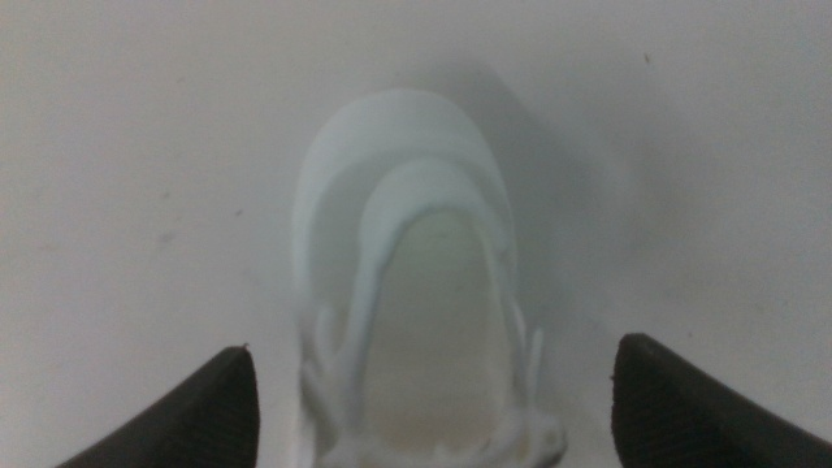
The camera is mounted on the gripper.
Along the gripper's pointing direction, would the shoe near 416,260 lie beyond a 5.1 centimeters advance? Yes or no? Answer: No.
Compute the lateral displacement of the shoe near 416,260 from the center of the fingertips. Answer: Left: 0.5 centimeters.
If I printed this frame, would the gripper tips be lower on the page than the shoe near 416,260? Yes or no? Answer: Yes.
